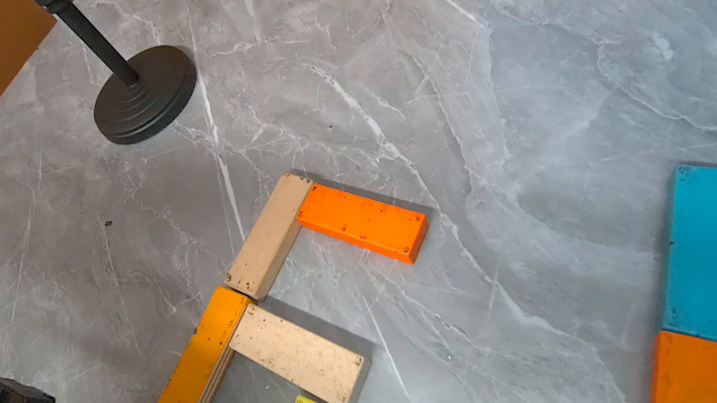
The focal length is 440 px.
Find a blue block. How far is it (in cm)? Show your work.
Pixel: (707, 220)
Edge pixels: (699, 336), (713, 168)
Size in pixels = sqrt((713 - 699)^2 + (336 - 168)^2) = 169 px
Real size: about 8.8 cm
Distance from the camera = focal length * real size / size in pixels = 440 * 8.8 / 169 = 22.9 cm
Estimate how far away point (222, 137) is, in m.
0.401
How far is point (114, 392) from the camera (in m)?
0.316
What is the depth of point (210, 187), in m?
0.378
